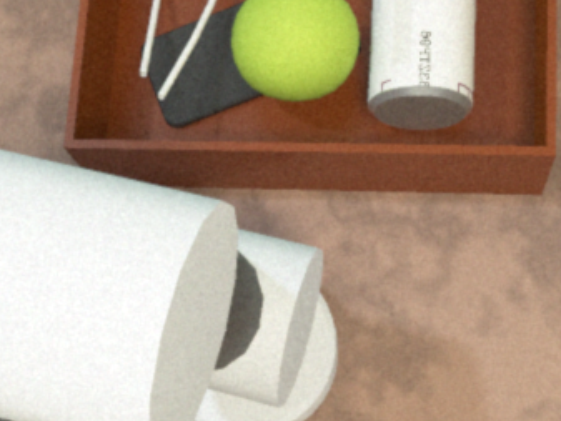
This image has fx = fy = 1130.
depth at the can at (423, 24): 71.4 cm
point (363, 351) range from camera: 72.6 cm
depth at point (233, 120): 78.1 cm
point (417, 300) camera distance: 73.2 cm
distance the can at (423, 24) to point (365, 40): 7.9 cm
point (287, 22) distance from viewpoint: 69.8 cm
point (388, 315) distance to camera: 73.2 cm
depth separation point (95, 277) to point (365, 40): 45.9 cm
